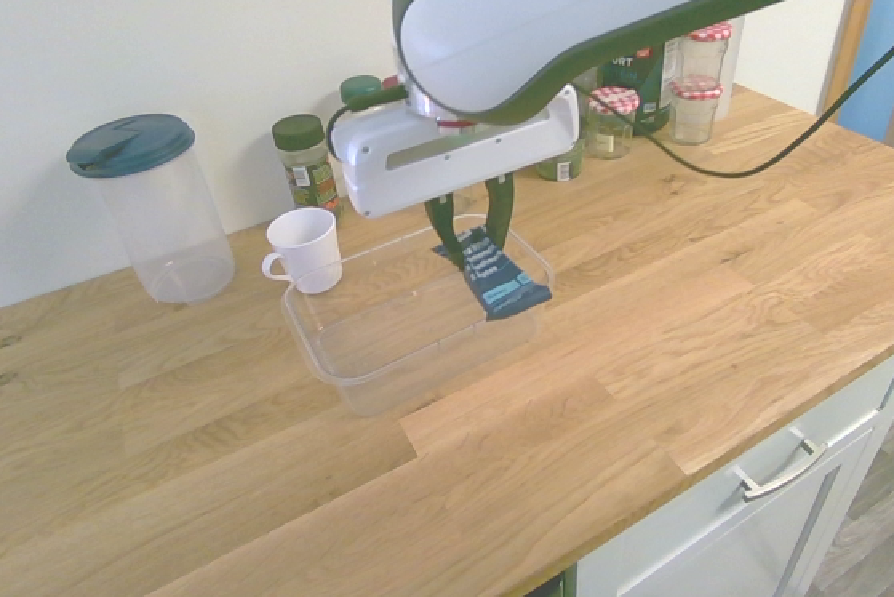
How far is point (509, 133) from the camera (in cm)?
50.6
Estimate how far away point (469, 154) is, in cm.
50.0
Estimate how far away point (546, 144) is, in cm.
52.9
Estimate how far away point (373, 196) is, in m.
0.48
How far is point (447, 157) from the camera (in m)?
0.49
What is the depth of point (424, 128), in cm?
46.8
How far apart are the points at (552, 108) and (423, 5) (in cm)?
23.0
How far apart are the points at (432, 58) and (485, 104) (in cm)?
3.4
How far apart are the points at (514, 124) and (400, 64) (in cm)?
15.5
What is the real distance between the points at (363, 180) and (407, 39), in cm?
17.5
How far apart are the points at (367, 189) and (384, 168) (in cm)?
2.1
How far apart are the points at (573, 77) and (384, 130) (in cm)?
19.7
